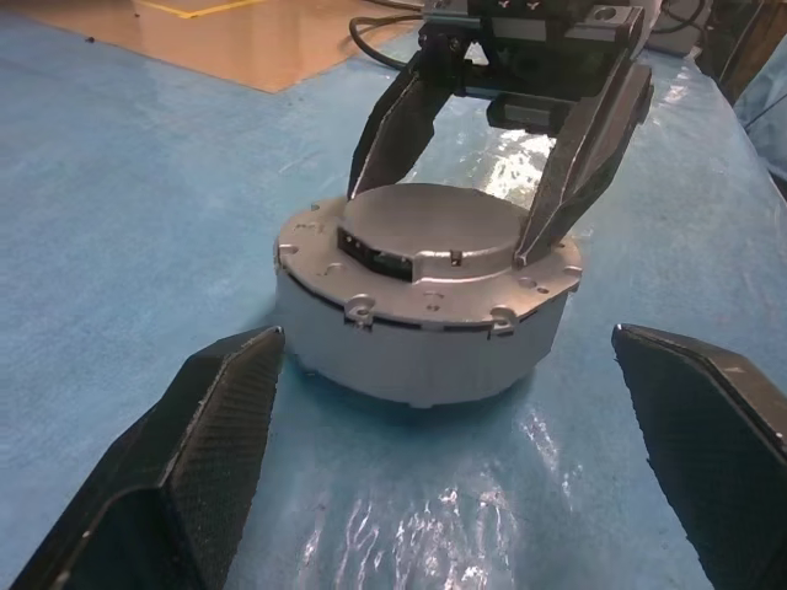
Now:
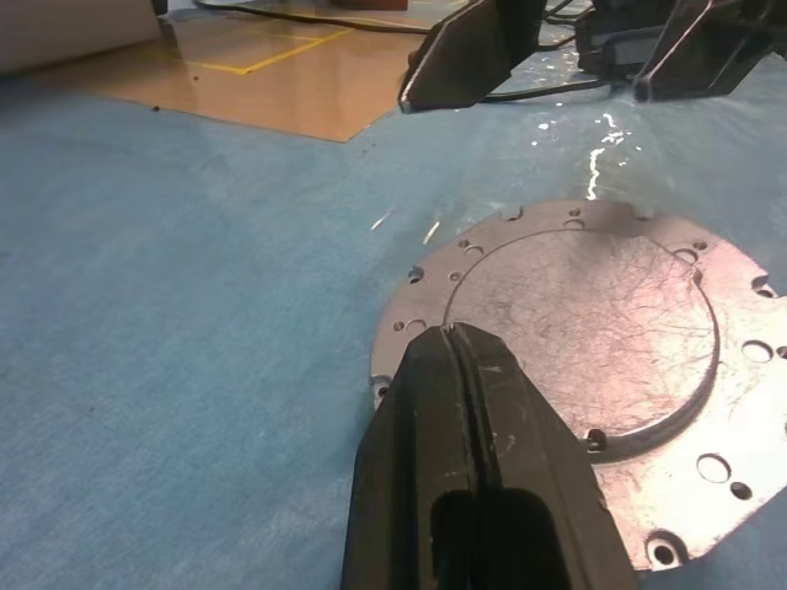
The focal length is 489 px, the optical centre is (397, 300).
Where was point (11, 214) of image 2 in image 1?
out of view
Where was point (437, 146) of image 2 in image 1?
[359, 107]
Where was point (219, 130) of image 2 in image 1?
[154, 69]
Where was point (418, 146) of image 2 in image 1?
[342, 105]
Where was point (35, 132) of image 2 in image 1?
out of view
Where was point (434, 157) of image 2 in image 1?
[355, 117]
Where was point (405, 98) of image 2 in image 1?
moved
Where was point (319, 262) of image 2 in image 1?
[227, 192]
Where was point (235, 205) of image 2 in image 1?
[158, 137]
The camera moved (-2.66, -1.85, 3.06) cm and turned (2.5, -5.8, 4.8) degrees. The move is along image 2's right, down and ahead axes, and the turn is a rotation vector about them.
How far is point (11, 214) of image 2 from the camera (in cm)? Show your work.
Match in image 1: out of view, so can't triangulate
Depth by eye: about 23.0 cm
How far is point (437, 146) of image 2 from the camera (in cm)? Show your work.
Match in image 1: (359, 107)
Lens distortion: small
Without the rotation = (359, 107) rotated by (-2.5, 5.8, -4.8) degrees = (394, 134)
Disparity in x = 394 - 437 = -43 px
Pixels from centre = 394 - 397 = -3 px
Depth = (focal length * move right - pixels from centre * move ahead) / disparity = (489 * (-2.66) - (-3) * 3.06) / (-43) = (-1300.74 - (-9.18)) / (-43) = -1291.56 / (-43) = 30.0 cm
